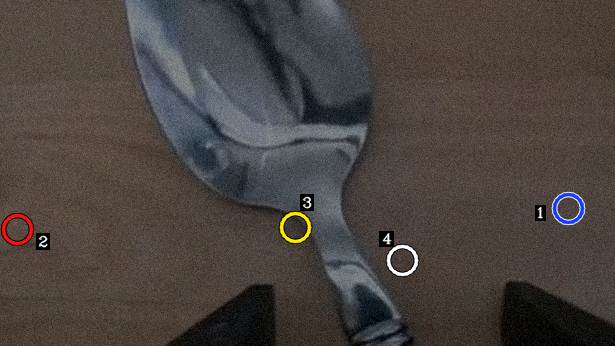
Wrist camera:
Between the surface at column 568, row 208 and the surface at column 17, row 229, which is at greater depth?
Looks like the surface at column 17, row 229.
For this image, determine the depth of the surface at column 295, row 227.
Maybe 12.3 cm.
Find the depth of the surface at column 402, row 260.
Looks like 11.7 cm.
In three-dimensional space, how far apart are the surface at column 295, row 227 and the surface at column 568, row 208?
Close to 5.4 cm.
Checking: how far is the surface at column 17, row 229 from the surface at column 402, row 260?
They're about 8.6 cm apart.
